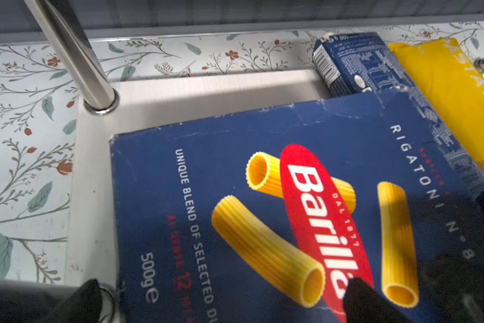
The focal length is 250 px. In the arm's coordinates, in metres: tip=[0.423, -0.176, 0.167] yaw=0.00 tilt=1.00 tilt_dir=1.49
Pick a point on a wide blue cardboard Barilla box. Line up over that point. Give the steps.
Wide blue cardboard Barilla box: pixel (251, 217)
Spot straight below the gripper: (220, 291)
Gap right in the image: about 0.015 m
Gap up in the image: about 0.029 m
Image right, in the arm's axes = (cos(yaw), sin(yaw)) = (cos(0.00), sin(0.00)) = (1.000, 0.000)
Image up, in the arm's axes = (-sin(yaw), cos(yaw)) = (0.000, 1.000)
Move = gap right * image right + gap up * image up = 0.015 * (1.000, 0.000) + 0.029 * (0.000, 1.000) = (0.015, 0.029) m
New position = tip + move = (0.423, -0.176) + (0.015, 0.029) = (0.438, -0.147) m
Distance to move = sqrt(0.015^2 + 0.029^2) = 0.033 m
Lined up already (within 0.02 m)? 0.033 >= 0.02, so no
